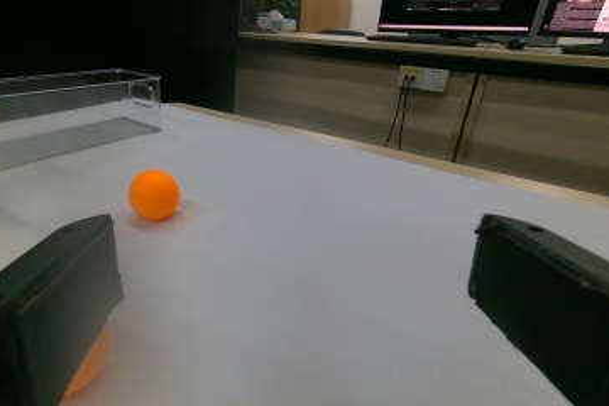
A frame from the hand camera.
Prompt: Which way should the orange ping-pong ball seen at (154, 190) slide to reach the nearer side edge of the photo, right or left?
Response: Left.

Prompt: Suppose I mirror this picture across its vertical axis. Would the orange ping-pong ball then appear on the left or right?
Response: Right.

